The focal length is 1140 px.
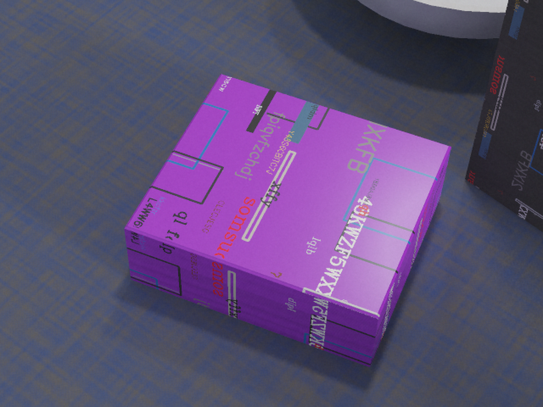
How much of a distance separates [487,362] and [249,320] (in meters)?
0.077

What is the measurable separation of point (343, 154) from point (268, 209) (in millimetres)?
34

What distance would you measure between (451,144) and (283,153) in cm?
7.7

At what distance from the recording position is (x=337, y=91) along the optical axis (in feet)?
1.438

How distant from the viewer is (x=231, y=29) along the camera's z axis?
0.458 m

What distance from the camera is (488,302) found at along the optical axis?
1.247 feet

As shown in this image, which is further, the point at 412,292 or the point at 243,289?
the point at 412,292

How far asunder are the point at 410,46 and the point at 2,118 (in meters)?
0.161

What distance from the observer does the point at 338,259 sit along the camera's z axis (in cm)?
35.3

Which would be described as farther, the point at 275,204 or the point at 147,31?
the point at 147,31

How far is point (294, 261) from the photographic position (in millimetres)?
352

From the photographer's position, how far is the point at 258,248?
355 mm

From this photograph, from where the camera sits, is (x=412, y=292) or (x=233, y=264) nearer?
(x=233, y=264)

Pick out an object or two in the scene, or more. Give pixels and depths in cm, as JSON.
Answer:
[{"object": "box", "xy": [288, 217], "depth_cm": 36.2}]

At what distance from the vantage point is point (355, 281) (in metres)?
0.348

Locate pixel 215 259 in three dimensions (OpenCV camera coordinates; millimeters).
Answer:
(-17, 17, 352)

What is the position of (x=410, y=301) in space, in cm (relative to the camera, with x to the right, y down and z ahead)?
(4.6, 3.3, 38.0)

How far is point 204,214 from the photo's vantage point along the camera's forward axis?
1.189ft
